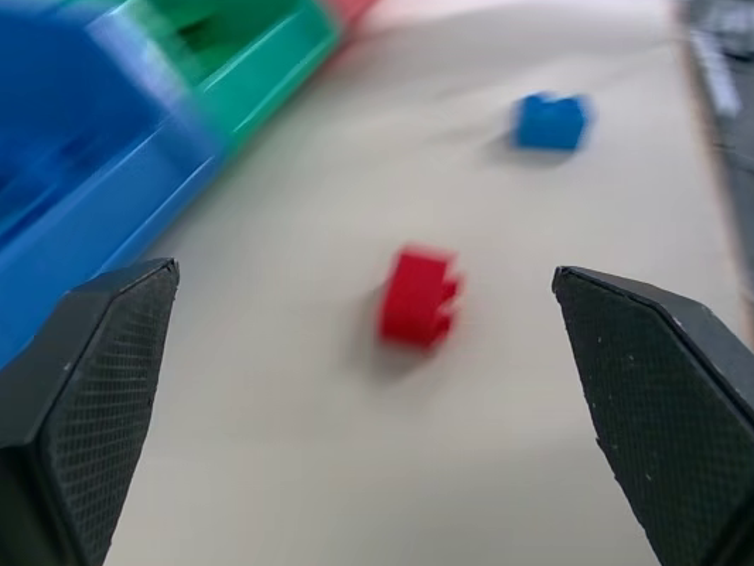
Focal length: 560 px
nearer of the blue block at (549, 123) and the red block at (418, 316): the red block
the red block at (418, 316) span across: 2.1cm
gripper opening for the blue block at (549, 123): 3.1cm
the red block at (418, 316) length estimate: 3.4cm
